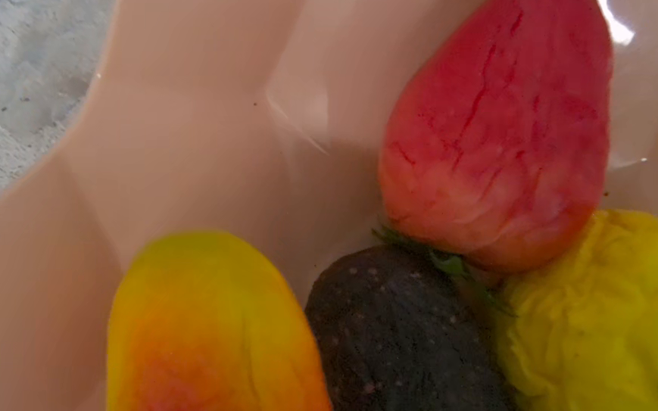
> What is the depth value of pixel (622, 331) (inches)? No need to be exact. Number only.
5
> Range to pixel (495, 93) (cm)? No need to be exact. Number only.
13
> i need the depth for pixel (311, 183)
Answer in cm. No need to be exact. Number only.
16
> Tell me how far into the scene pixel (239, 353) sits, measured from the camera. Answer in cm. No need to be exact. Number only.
9
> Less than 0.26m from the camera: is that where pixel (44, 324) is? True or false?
true
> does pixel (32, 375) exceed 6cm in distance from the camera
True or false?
true
